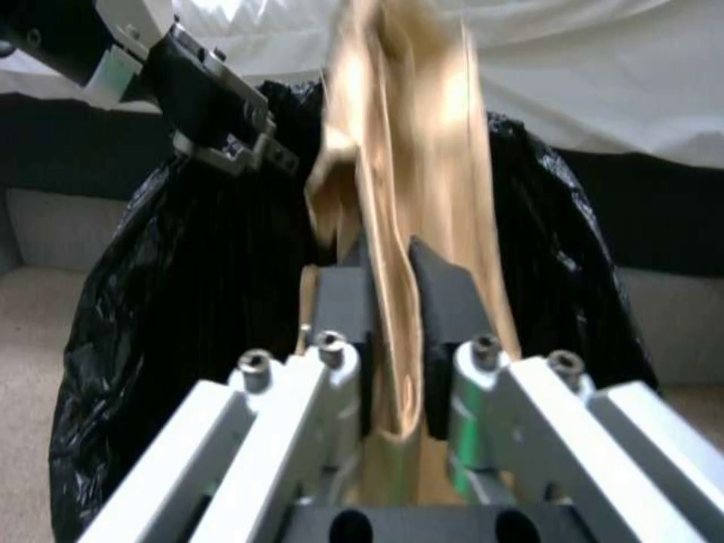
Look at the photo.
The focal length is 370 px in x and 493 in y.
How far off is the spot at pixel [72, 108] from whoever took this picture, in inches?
23.2 in
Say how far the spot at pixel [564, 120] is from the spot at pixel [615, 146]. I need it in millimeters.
79 mm
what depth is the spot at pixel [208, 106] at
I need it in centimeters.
17.0 cm
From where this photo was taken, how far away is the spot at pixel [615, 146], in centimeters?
48.8 cm
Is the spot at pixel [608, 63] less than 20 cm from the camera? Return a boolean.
false
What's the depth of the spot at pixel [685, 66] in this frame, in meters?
0.453 m
